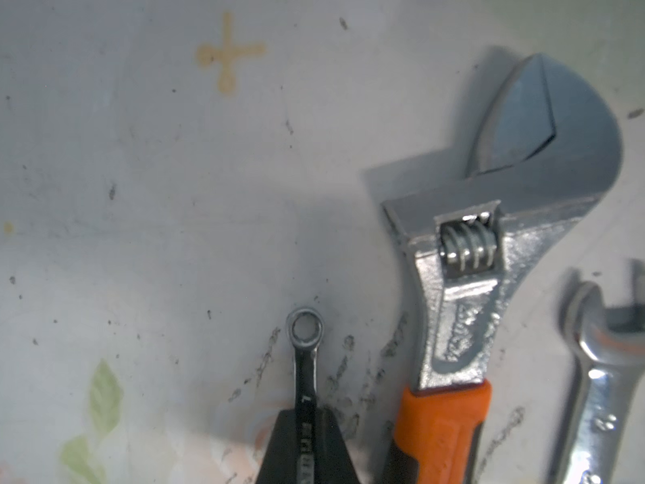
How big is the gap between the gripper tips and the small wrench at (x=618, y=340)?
9.7 centimetres
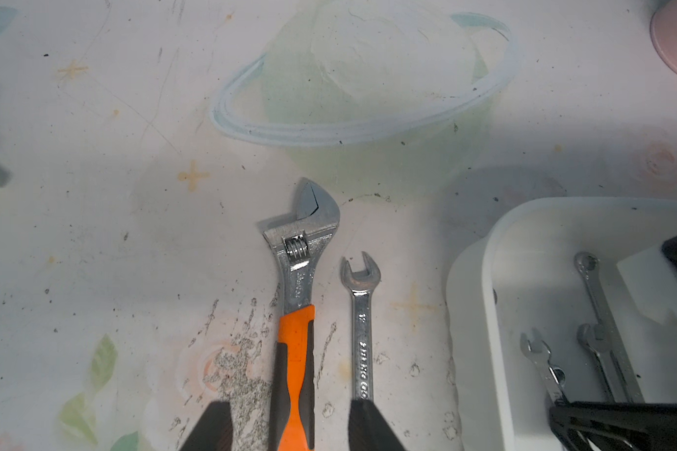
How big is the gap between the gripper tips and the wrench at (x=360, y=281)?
14.5 centimetres
